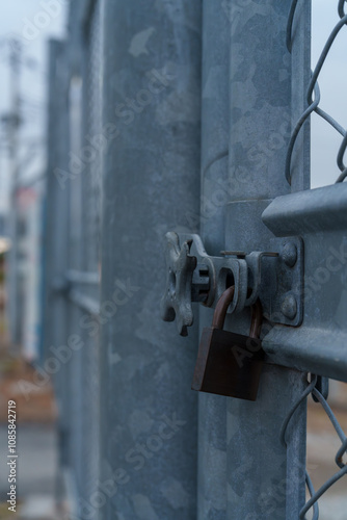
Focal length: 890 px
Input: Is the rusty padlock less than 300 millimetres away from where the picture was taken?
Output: no
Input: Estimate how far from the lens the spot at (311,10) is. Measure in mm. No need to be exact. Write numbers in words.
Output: five hundred twenty-two millimetres
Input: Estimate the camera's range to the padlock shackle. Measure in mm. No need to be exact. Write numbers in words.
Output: five hundred thirty-three millimetres
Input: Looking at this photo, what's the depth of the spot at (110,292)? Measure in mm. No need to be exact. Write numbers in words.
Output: six hundred ninety-nine millimetres
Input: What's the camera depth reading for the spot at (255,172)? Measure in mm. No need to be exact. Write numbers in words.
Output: five hundred fifty-four millimetres
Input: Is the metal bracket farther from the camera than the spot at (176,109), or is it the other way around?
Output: the spot at (176,109)
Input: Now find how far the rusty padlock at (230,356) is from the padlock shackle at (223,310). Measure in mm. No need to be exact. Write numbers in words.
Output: twenty-eight millimetres
